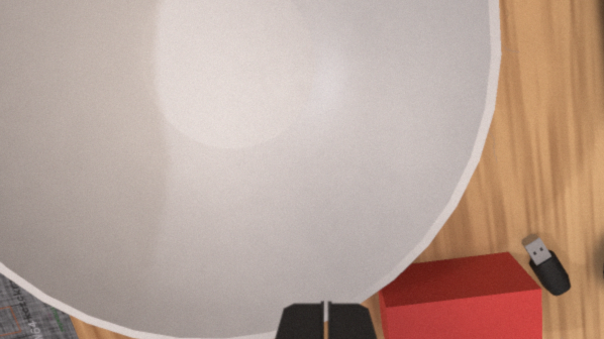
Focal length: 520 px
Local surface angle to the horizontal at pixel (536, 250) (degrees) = 1
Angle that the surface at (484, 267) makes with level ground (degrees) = 90
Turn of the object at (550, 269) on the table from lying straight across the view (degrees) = 54
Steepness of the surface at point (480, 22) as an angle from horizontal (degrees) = 81
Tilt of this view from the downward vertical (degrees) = 14
